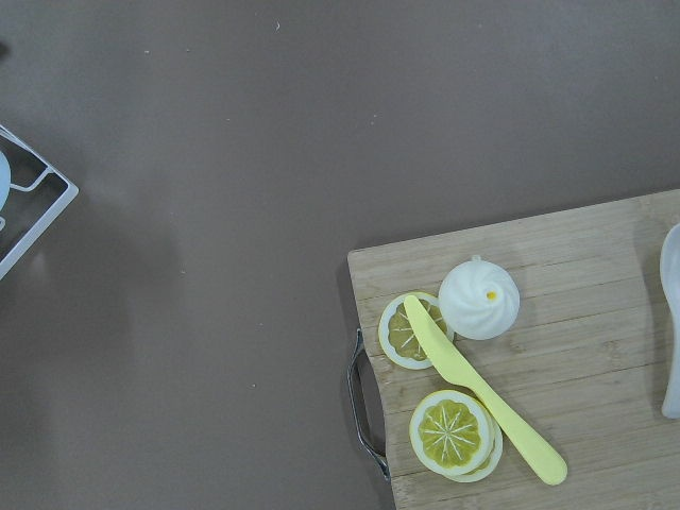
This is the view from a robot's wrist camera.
farther from camera (point (120, 72) vs point (431, 380)) = point (120, 72)
Distance (point (120, 72), point (431, 380)) (centimeters) = 37.7
point (328, 205) depth (from camera) (centimeters) = 41.6
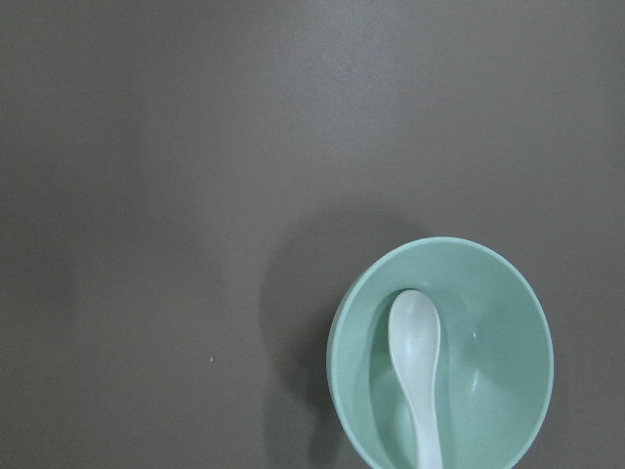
farther from camera (point (360, 369) vs point (438, 204)) = point (438, 204)
Distance (point (219, 352), point (257, 103)) (centimeters) = 15.3
point (219, 352) depth (from camera) (centimeters) = 25.9
